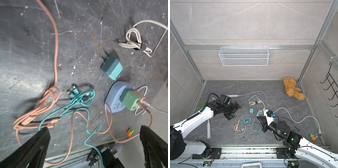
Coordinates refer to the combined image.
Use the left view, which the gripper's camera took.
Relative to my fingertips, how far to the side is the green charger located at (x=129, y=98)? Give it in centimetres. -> About 9.3 cm to the right, I think.
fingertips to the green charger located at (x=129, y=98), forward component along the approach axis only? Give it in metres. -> 0.148 m or so.
